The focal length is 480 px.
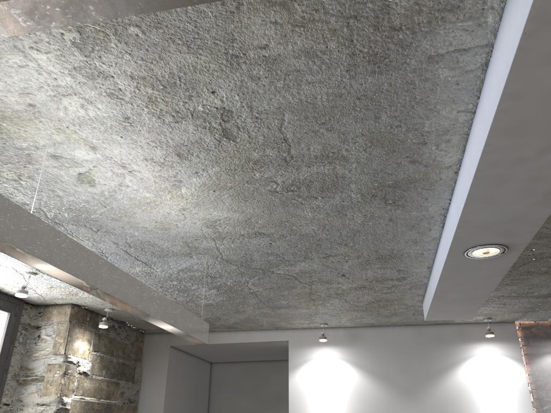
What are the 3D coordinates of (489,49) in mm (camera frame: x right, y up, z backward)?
(597, 438, -1333)

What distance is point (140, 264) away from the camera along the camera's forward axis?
3.08m

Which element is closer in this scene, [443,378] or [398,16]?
[398,16]

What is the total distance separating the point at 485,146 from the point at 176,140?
1.07m

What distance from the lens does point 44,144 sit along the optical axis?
1799 mm

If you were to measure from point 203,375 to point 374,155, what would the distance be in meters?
4.94

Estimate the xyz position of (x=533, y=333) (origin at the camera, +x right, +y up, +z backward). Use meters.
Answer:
(2.17, -1.06, -4.01)

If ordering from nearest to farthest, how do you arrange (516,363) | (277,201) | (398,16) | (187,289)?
(398,16), (277,201), (187,289), (516,363)

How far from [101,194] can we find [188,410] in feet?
13.3

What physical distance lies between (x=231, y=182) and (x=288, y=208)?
1.20 feet

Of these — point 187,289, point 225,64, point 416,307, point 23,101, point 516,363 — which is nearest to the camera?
point 225,64

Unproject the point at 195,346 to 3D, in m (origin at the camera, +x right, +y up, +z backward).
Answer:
(-0.87, -1.50, -5.13)

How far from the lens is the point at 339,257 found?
2907mm

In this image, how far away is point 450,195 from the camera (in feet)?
7.04

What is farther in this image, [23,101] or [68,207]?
[68,207]

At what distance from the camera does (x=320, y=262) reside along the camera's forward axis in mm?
2994

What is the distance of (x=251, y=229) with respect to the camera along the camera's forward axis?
2529 mm

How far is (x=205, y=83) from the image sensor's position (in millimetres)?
1475

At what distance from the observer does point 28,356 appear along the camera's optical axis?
3896 mm

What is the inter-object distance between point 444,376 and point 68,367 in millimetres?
3306

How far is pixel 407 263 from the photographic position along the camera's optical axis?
301cm

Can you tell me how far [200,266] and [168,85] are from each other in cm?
179

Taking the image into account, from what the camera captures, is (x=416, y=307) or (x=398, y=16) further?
(x=416, y=307)
